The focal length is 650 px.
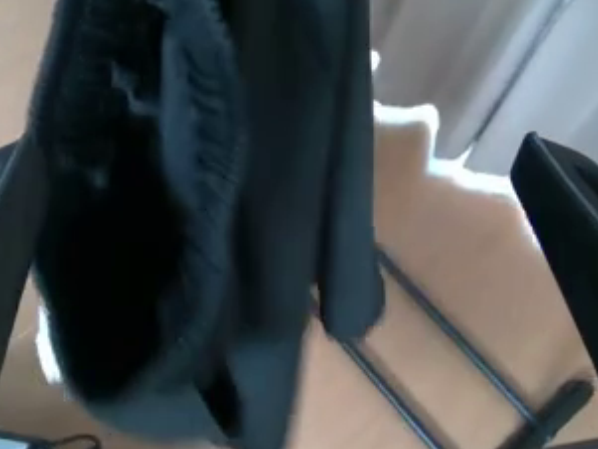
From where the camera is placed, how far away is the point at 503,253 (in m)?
1.29

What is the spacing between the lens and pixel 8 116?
4.151ft

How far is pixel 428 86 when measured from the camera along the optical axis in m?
1.33

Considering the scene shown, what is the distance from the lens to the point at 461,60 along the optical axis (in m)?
1.23

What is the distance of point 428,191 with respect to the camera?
4.378ft

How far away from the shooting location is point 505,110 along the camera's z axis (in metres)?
1.15

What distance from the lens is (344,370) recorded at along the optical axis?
1193mm

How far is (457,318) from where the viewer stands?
4.069 feet

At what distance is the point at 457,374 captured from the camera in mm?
1202

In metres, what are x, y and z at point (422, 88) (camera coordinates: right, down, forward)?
(0.248, -0.280, 1.343)

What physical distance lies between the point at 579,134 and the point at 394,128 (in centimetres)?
37.2

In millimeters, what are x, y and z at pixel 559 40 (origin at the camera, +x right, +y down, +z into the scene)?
(376, -269, 967)

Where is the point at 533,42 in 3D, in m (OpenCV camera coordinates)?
(0.351, -0.276, 1.000)

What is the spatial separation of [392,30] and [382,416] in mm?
703

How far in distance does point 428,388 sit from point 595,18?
660 millimetres
